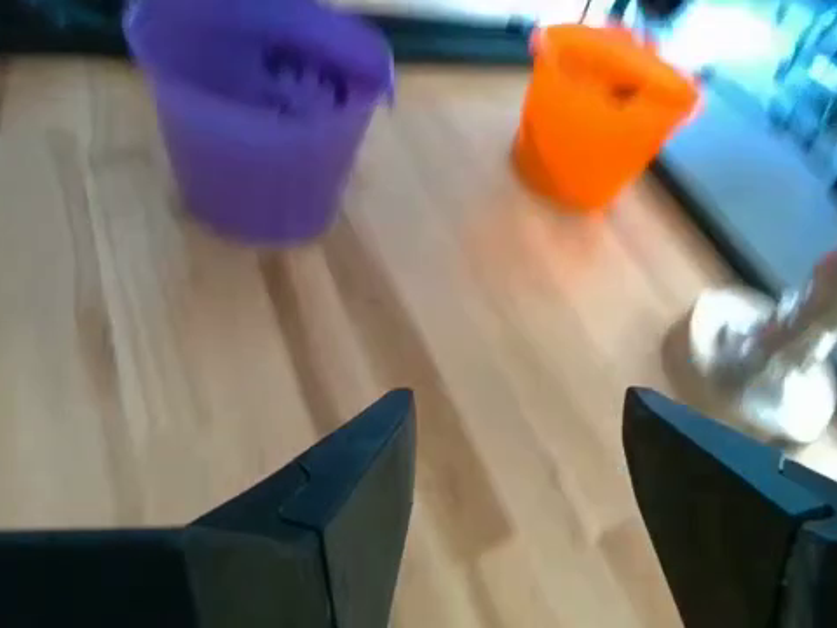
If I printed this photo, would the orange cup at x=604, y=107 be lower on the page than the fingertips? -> No.
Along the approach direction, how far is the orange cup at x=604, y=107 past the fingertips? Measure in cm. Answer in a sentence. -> The fingertips would draw even with the orange cup at x=604, y=107 after a forward move of 36.3 centimetres.
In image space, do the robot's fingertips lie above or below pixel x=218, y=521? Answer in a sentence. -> The robot's fingertips appear above pixel x=218, y=521 in the photo.
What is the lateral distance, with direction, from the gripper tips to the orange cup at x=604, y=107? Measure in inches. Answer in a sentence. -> The lateral move that lines the hand up with the orange cup at x=604, y=107 is 3.4 inches right.
